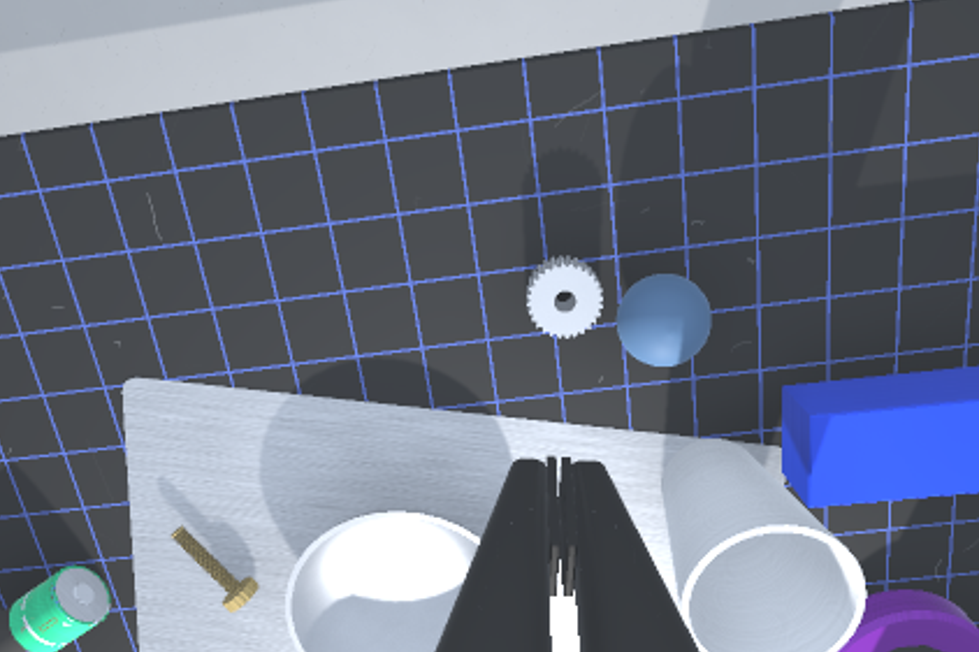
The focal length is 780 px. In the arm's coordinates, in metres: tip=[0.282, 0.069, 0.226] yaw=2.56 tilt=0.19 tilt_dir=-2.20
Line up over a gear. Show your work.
Gear: pixel (569, 309)
Where the gripper would land: (533, 275)
Offset right in the image ≈ 0.016 m
Offset up in the image ≈ -0.011 m
Image right, in the arm's axes = (cos(yaw), sin(yaw)) = (cos(2.56), sin(2.56)) = (-0.836, 0.549)
Image up, in the arm's axes = (-sin(yaw), cos(yaw)) = (-0.549, -0.836)
Move = offset right × image right + offset up × image up = 0.016 × (-0.836, 0.549) + (-0.011) × (-0.549, -0.836) = (-0.007, 0.018) m
Goal = tip + move = (0.282, 0.069) + (-0.007, 0.018) = (0.275, 0.087) m
Distance to move = √((-0.007)² + 0.018²) = 0.019 m
Lined up to begin with (within 0.02 m)? 0.019 < 0.02, so yes
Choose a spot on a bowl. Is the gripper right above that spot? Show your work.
Bowl: pixel (379, 602)
Where the gripper would land: (533, 275)
Offset right in the image ≈ -0.074 m
Offset up in the image ≈ -0.173 m
Image right, in the arm's axes = (cos(yaw), sin(yaw)) = (cos(2.56), sin(2.56)) = (-0.836, 0.549)
Image up, in the arm's axes = (-sin(yaw), cos(yaw)) = (-0.549, -0.836)
Move = offset right × image right + offset up × image up = -0.074 × (-0.836, 0.549) + (-0.173) × (-0.549, -0.836) = (0.157, 0.104) m
Goal = tip + move = (0.282, 0.069) + (0.157, 0.104) = (0.439, 0.173) m
Distance to move = √(0.157² + 0.104²) = 0.188 m
Lined up (within 0.02 m)? 0.188 ≥ 0.02, so no
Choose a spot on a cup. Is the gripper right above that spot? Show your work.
Cup: pixel (762, 578)
Where the gripper would land: (533, 275)
Offset right in the image ≈ 0.104 m
Offset up in the image ≈ -0.122 m
Image right, in the arm's axes = (cos(yaw), sin(yaw)) = (cos(2.56), sin(2.56)) = (-0.836, 0.549)
Image up, in the arm's axes = (-sin(yaw), cos(yaw)) = (-0.549, -0.836)
Move = offset right × image right + offset up × image up = 0.104 × (-0.836, 0.549) + (-0.122) × (-0.549, -0.836) = (-0.020, 0.159) m
Goal = tip + move = (0.282, 0.069) + (-0.020, 0.159) = (0.262, 0.228) m
Distance to move = √((-0.020)² + 0.159²) = 0.160 m
Lined up (within 0.02 m)? 0.160 ≥ 0.02, so no
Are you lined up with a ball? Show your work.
Ball: pixel (664, 319)
Where the gripper would land: (533, 275)
Offset right in the image ≈ 0.052 m
Offset up in the image ≈ -0.008 m
Image right, in the arm's axes = (cos(yaw), sin(yaw)) = (cos(2.56), sin(2.56)) = (-0.836, 0.549)
Image up, in the arm's axes = (-sin(yaw), cos(yaw)) = (-0.549, -0.836)
Move = offset right × image right + offset up × image up = 0.052 × (-0.836, 0.549) + (-0.008) × (-0.549, -0.836) = (-0.039, 0.035) m
Goal = tip + move = (0.282, 0.069) + (-0.039, 0.035) = (0.243, 0.104) m
Distance to move = √((-0.039)² + 0.035²) = 0.052 m
Lined up (within 0.02 m)? 0.052 ≥ 0.02, so no
